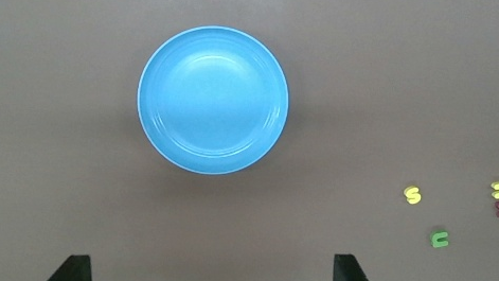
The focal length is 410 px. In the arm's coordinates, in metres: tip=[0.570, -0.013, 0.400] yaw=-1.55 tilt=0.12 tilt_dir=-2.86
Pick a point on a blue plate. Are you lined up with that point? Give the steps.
Blue plate: at (214, 100)
Spot straight below the gripper: (222, 93)
Error right in the picture: about -0.010 m
Error up in the picture: about -0.009 m
Picture right, in the arm's axes = (cos(yaw), sin(yaw)) = (cos(-1.55), sin(-1.55)) = (0.021, -1.000)
Picture up, in the arm's axes = (-sin(yaw), cos(yaw)) = (1.000, 0.021)
Move = error right * picture right + error up * picture up = -0.010 * (0.021, -1.000) + (-0.009) * (1.000, 0.021) = (-0.009, 0.010) m
New position = tip + move = (0.570, -0.013) + (-0.009, 0.010) = (0.561, -0.003) m
Distance to move = sqrt((-0.009)^2 + 0.010^2) = 0.013 m
Lined up (within 0.02 m)? 0.013 < 0.02, so yes
